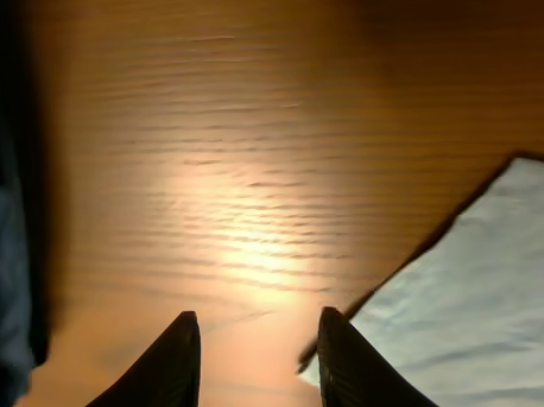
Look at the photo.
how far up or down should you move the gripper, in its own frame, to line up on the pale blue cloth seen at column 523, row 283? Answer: down by 3.6 centimeters
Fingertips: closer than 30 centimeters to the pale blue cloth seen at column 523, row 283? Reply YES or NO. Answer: YES
